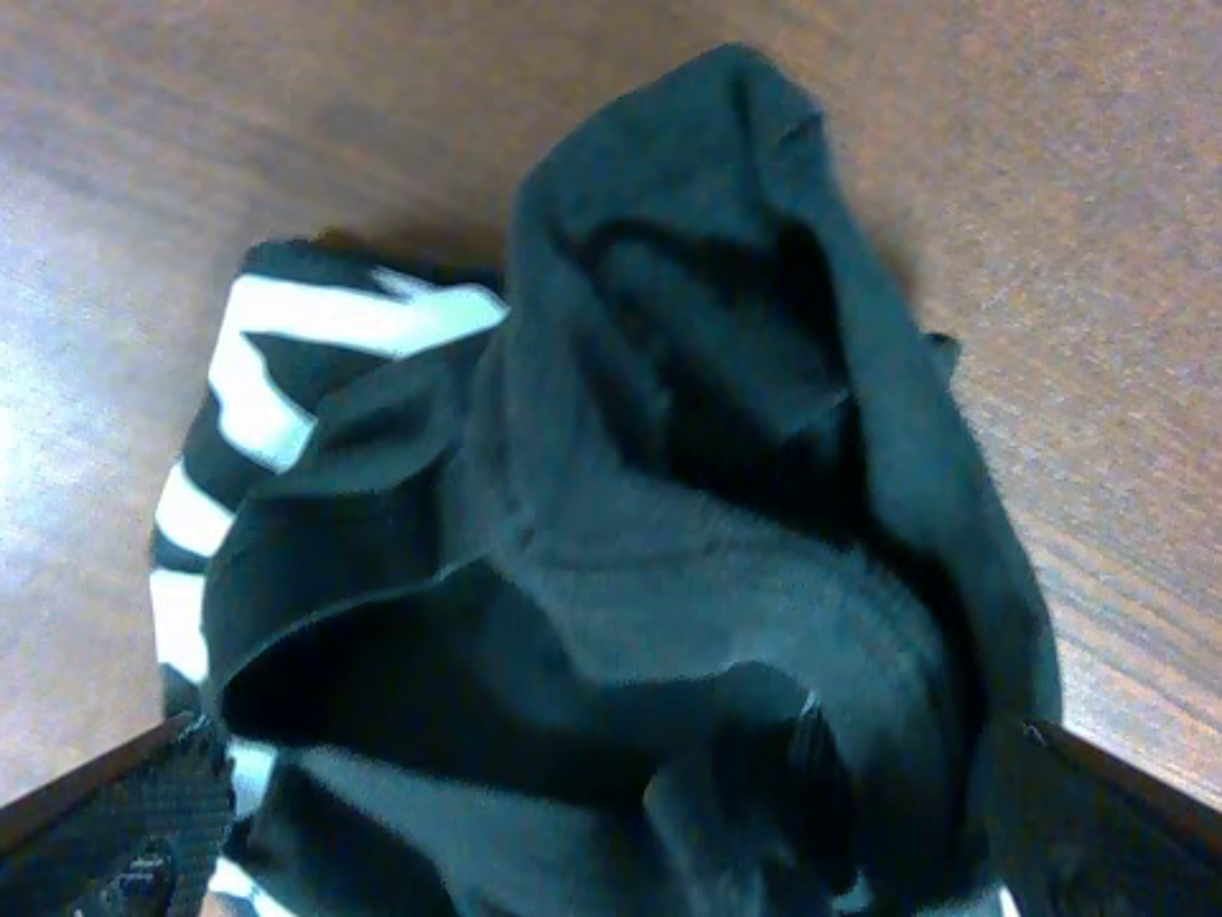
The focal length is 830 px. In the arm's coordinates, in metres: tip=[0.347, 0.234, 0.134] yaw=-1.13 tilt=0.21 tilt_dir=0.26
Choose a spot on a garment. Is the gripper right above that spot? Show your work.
Garment: at (619, 638)
Where the gripper would land: (598, 606)
Offset right in the picture ≈ 0.003 m
Offset up in the picture ≈ -0.007 m
Picture right, in the arm's axes = (cos(yaw), sin(yaw)) = (cos(-1.13), sin(-1.13)) = (0.427, -0.904)
Picture up, in the arm's axes = (-sin(yaw), cos(yaw)) = (0.904, 0.427)
Move = offset right × picture right + offset up × picture up = 0.003 × (0.427, -0.904) + (-0.007) × (0.904, 0.427) = (-0.005, -0.006) m
New position = tip + move = (0.347, 0.234) + (-0.005, -0.006) = (0.342, 0.228) m
Distance to move = √((-0.005)² + (-0.006)²) = 0.008 m
Lined up (within 0.02 m)? 0.008 < 0.02, so yes
